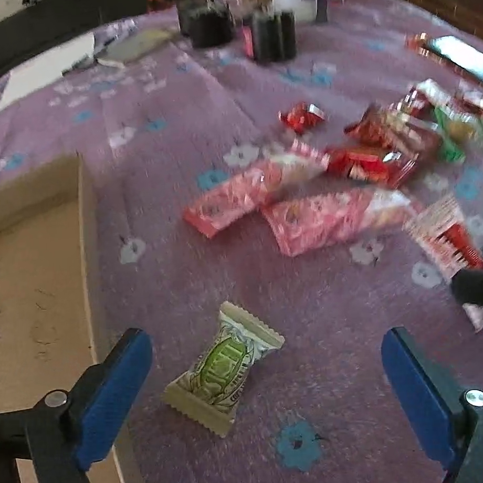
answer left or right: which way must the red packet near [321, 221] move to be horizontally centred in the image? left
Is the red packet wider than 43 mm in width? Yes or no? No.
